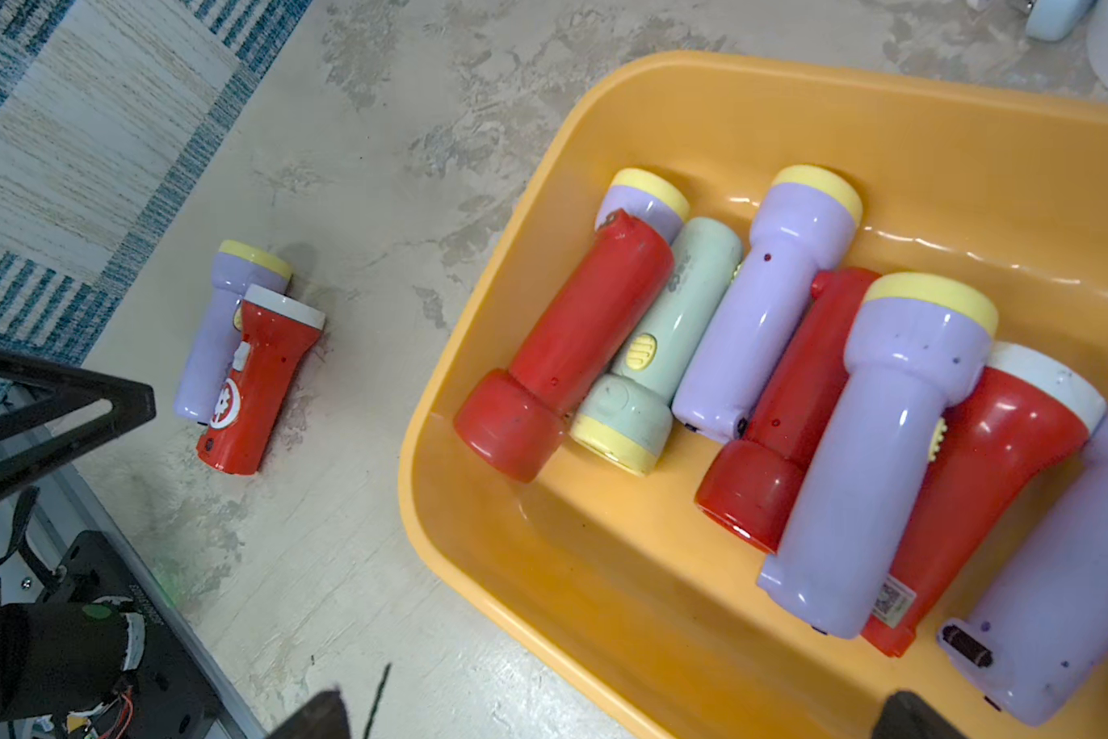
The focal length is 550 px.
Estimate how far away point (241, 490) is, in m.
0.38
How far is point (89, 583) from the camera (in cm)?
40.0
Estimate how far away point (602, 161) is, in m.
0.29
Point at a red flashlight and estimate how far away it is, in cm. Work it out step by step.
Location: (282, 327)
Edges: (232, 473), (288, 297)
Apparent size = √((288 - 232)² + (473 - 297)²) = 185 px
Real size ≈ 11.6 cm
Distance from the camera = focal length · real size / apparent size = 550 · 11.6 / 185 = 34.5 cm
